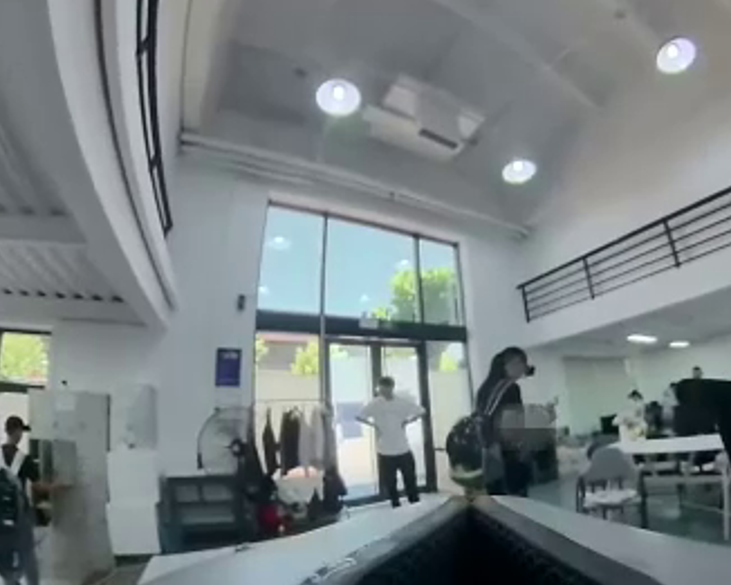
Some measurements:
[request] Is the surface at (x=310, y=261) in excess of 4 m from the lens?
[reply] yep
[request] distance from camera to the surface at (x=317, y=261), in m?
[reply] 5.70
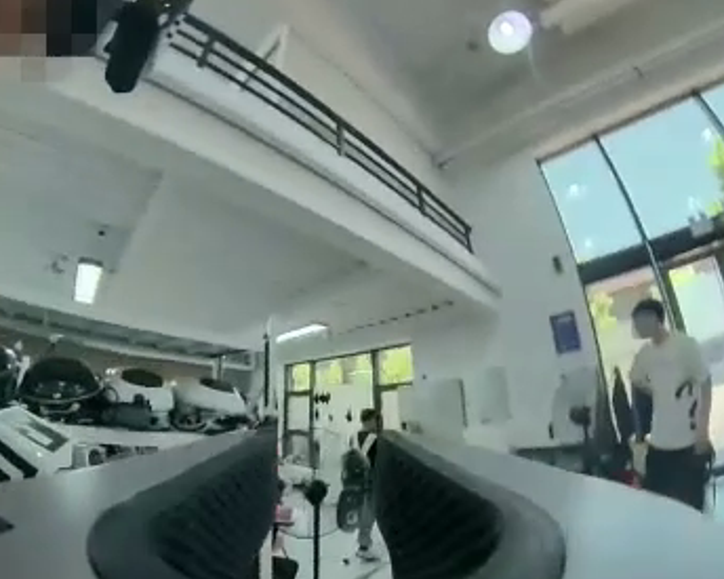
[request] Is the surface at (x=445, y=295) in excess of 6 m from the lens?
[reply] nope
[request] distance from camera to the surface at (x=266, y=411), in m?
[reply] 1.40
